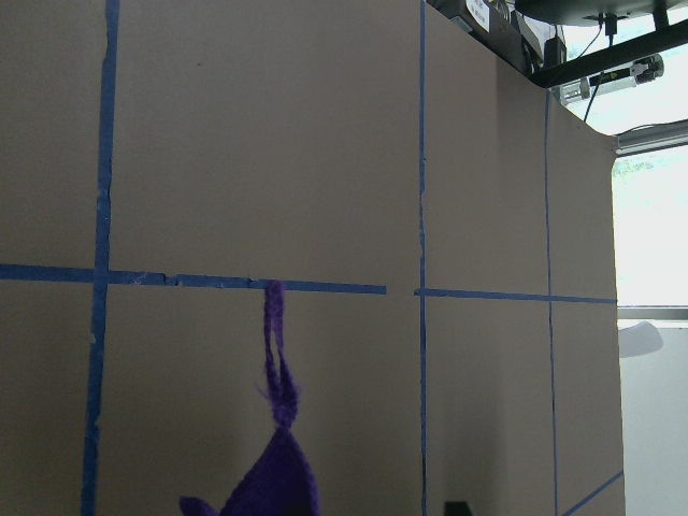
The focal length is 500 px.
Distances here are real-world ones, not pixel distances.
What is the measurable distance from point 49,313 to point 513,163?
738 millimetres

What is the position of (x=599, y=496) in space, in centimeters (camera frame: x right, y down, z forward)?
(53.4, 49.3, 104.4)

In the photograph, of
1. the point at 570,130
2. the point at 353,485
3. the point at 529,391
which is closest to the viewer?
the point at 353,485

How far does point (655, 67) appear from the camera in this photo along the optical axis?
1133mm

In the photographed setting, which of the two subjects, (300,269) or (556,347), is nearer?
(300,269)

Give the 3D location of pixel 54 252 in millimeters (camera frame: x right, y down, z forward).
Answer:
(-197, -6, 339)

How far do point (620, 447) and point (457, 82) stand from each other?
0.950 m

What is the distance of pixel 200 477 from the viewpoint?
15.95 inches

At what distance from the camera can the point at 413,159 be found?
645 mm

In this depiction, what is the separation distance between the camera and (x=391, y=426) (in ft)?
1.906

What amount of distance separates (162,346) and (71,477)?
0.105 meters

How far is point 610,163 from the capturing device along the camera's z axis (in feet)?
4.079

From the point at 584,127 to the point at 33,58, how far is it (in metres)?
1.100

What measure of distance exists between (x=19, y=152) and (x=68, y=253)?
72 mm

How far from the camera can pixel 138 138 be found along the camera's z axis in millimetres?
386

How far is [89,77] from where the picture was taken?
0.362m

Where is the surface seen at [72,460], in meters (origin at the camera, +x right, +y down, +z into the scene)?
(-0.184, 0.136, 0.338)

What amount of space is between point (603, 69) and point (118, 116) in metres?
0.963

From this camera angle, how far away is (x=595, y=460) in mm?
1039

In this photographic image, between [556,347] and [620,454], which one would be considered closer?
[556,347]

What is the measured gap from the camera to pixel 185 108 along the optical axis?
41.7 cm

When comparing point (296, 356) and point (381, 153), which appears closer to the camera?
point (296, 356)

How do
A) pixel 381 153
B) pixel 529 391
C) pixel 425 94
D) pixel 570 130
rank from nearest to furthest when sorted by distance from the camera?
pixel 381 153 → pixel 425 94 → pixel 529 391 → pixel 570 130
